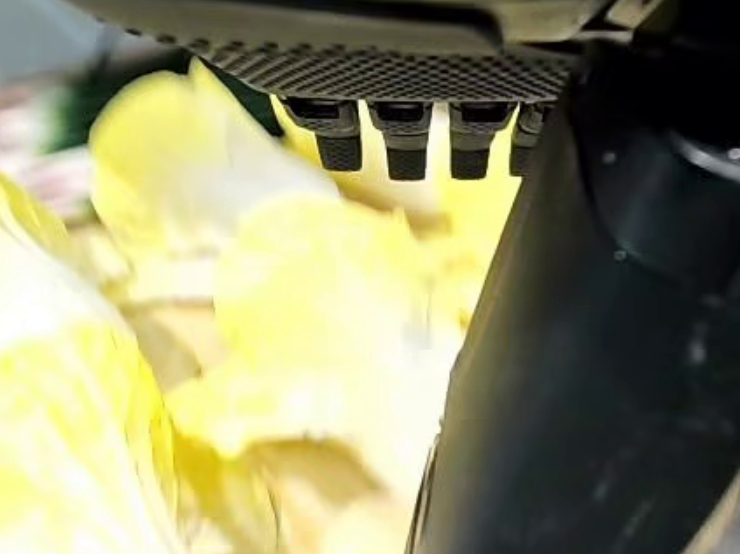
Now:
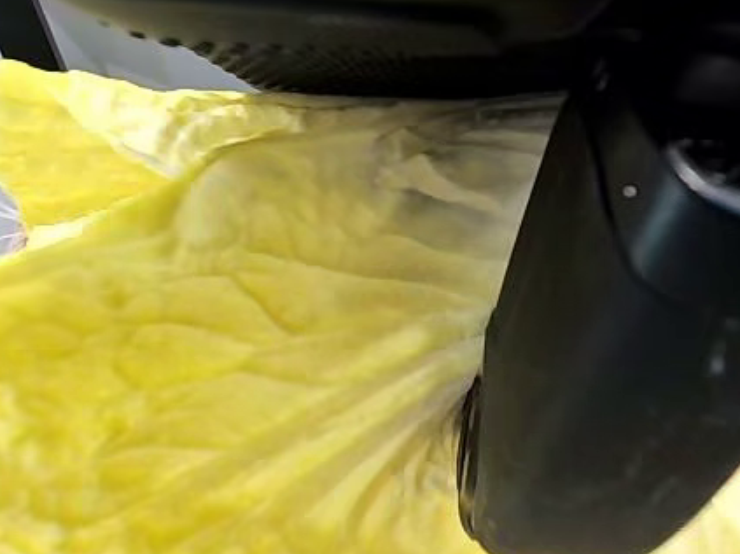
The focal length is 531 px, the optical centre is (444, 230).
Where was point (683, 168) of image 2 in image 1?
moved
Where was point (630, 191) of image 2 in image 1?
on the gripper
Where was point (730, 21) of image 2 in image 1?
on the gripper
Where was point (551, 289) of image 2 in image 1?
on the gripper
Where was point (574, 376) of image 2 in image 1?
on the gripper
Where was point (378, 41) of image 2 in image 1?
on the gripper
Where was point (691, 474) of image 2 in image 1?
on the gripper
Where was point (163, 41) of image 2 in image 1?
on the gripper
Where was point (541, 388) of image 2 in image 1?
on the gripper
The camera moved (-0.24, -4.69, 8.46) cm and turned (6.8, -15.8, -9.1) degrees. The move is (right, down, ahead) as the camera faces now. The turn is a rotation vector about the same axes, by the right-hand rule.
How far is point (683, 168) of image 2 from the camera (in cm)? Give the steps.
In image 1: it moved, so can't triangulate
Depth by eye ≈ 4.7 cm
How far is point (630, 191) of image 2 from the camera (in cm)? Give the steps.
In image 1: it moves with the camera, so can't triangulate
Depth by eye ≈ 5.0 cm
